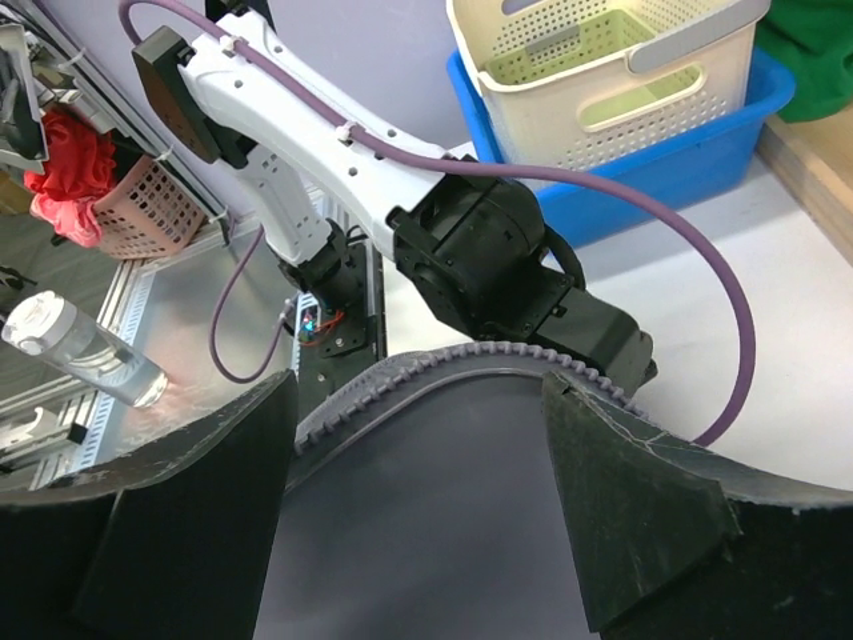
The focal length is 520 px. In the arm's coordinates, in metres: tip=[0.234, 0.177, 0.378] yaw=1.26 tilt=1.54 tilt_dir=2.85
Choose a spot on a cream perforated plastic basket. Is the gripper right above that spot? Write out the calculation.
Cream perforated plastic basket: pixel (584, 83)
Spot straight below the gripper: (581, 597)
Error right in the picture ≈ 0.096 m
Error up in the picture ≈ 0.372 m
Picture right, in the arm's axes = (cos(yaw), sin(yaw)) = (cos(1.26), sin(1.26)) = (0.306, 0.952)
Picture up, in the arm's axes = (-sin(yaw), cos(yaw)) = (-0.952, 0.306)
Move = error right * picture right + error up * picture up = 0.096 * (0.306, 0.952) + 0.372 * (-0.952, 0.306) = (-0.325, 0.205) m
Target = tip + move = (0.234, 0.177) + (-0.325, 0.205) = (-0.091, 0.382) m
Distance to move = sqrt((-0.325)^2 + 0.205^2) = 0.384 m
Lined up (within 0.02 m)? 0.384 >= 0.02, so no
